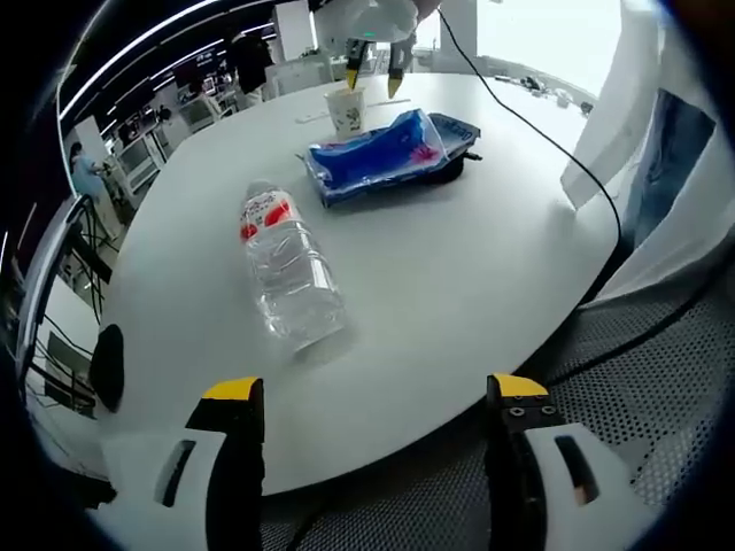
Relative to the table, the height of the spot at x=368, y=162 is 3.3 cm.
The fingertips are 2.4 cm off the table.
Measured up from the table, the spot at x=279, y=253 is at 5.0 cm.
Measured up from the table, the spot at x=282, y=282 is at 4.3 cm.
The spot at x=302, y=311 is 3.2 cm above the table.
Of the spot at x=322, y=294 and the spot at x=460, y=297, the spot at x=322, y=294 is higher.
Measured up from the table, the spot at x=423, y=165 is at 3.5 cm.
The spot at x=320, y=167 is 3.5 cm above the table.
